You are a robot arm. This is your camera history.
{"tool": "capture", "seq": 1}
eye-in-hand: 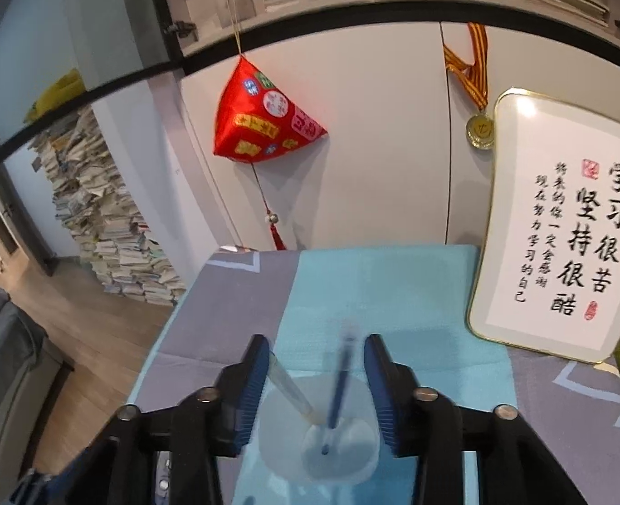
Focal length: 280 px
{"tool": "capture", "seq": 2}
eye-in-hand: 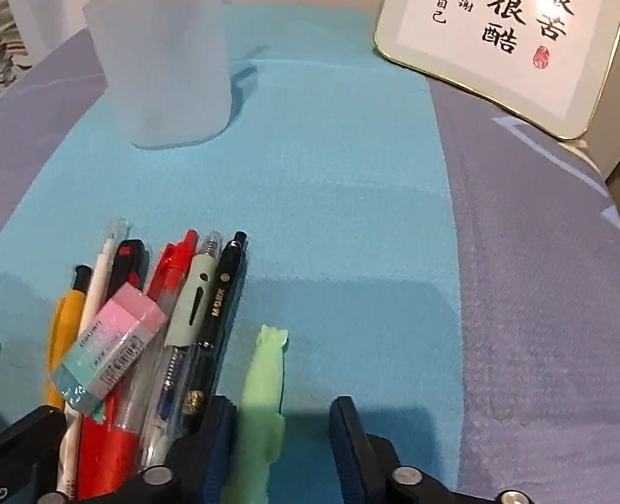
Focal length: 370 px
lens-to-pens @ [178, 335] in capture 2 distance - 4.9 inches.
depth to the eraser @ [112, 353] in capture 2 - 4.1 inches.
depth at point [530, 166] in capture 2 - 8.4 inches.
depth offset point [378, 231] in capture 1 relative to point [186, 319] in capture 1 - 10.1 inches.
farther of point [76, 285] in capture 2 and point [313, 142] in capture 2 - Point [313, 142] in capture 2.
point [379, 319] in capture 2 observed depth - 5.6 inches.
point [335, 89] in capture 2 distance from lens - 9.6 inches.
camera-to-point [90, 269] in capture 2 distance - 5.7 inches.
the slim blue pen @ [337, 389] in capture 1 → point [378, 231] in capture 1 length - 16.9 inches.
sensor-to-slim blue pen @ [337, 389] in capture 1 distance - 9.5 inches.
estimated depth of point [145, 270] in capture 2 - 5.8 inches.
